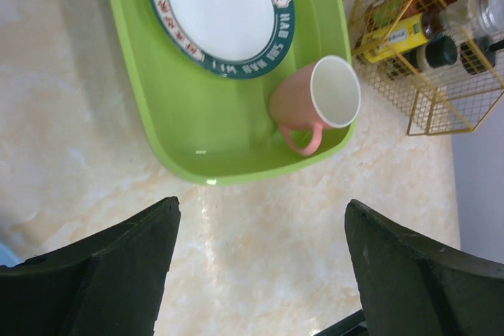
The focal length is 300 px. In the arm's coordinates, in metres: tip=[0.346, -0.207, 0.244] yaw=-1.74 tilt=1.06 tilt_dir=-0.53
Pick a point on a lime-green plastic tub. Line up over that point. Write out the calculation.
Lime-green plastic tub: pixel (215, 140)
Where the gripper would land: (154, 199)
Offset right in the image ≈ 0.073 m
Offset up in the image ≈ 0.074 m
Image right, in the arm's axes = (cos(yaw), sin(yaw)) = (cos(-1.74), sin(-1.74)) = (-0.168, -0.986)
Image up, in the arm's axes = (-sin(yaw), cos(yaw)) = (0.986, -0.168)
Move = offset right × image right + offset up × image up = 0.073 × (-0.168, -0.986) + 0.074 × (0.986, -0.168) = (0.061, -0.084) m
New position = tip + move = (0.346, -0.207) + (0.061, -0.084) = (0.407, -0.291) m
Distance to move = √(0.061² + (-0.084)²) = 0.104 m
Lined up before the move (within 0.02 m)? 0.104 ≥ 0.02, so no
